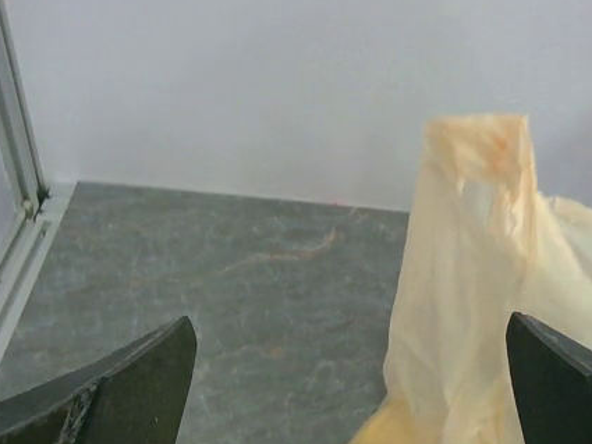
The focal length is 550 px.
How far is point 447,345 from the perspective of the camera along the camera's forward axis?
0.320 m

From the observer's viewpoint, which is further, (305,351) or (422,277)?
(305,351)

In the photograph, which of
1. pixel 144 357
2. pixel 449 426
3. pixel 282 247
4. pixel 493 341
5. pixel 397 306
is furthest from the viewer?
pixel 282 247

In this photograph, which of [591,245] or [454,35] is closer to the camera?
[591,245]

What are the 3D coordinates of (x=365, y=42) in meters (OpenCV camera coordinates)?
(0.082, -0.210, 0.651)

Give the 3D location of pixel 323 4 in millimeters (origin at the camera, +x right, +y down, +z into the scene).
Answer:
(32, -241, 626)

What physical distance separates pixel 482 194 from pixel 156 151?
54.7cm

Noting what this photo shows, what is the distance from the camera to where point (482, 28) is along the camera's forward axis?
639 millimetres

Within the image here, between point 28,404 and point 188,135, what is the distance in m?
0.660

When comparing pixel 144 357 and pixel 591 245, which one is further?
pixel 591 245

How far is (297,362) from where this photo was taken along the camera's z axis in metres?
0.577

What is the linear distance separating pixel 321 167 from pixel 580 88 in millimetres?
356

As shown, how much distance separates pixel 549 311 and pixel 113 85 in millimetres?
589

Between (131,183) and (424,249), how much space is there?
53.6 cm

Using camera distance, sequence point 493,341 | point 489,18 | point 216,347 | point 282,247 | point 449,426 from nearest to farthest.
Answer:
point 493,341 → point 449,426 → point 216,347 → point 489,18 → point 282,247

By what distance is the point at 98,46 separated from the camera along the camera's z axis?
25.82 inches

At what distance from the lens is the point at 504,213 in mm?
245

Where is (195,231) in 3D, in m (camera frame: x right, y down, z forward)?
(-0.126, 0.013, 0.712)

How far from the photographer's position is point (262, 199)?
78.0 cm

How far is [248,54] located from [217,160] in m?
0.153

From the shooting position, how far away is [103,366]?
0.357 ft

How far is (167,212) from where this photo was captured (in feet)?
2.405

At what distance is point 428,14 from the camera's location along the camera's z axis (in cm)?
63.1
